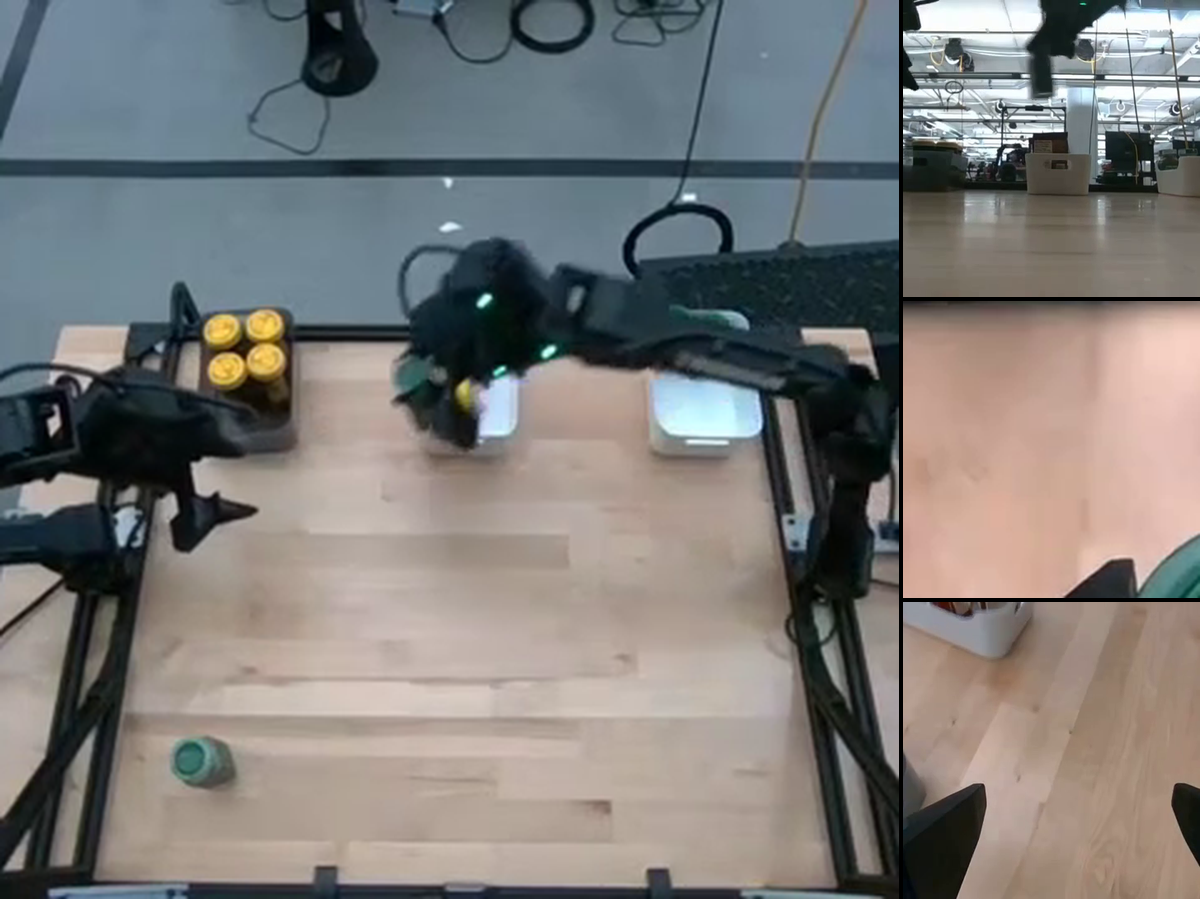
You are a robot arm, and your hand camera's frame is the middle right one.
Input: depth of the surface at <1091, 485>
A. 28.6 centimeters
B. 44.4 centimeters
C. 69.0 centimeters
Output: B
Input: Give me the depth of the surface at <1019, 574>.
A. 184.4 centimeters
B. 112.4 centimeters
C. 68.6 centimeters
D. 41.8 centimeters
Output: D
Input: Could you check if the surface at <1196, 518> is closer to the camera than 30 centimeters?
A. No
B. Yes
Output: A
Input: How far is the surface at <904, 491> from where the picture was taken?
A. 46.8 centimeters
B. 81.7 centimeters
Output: A
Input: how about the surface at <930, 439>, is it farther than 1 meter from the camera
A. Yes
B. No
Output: B
